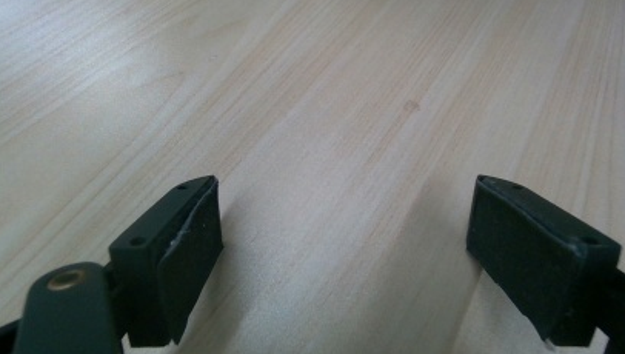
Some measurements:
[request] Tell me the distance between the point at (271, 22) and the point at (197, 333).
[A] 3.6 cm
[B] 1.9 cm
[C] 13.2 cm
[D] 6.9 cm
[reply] [C]
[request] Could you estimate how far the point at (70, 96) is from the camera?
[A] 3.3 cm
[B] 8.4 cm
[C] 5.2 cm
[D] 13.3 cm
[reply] [D]
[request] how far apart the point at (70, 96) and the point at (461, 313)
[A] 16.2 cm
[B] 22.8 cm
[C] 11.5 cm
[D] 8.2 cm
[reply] [A]
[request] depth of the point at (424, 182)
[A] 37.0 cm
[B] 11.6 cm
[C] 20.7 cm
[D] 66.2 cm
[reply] [B]
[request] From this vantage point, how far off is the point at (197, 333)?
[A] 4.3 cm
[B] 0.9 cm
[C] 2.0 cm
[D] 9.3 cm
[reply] [D]
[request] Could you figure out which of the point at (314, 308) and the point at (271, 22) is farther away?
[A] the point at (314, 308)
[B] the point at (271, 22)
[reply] [B]
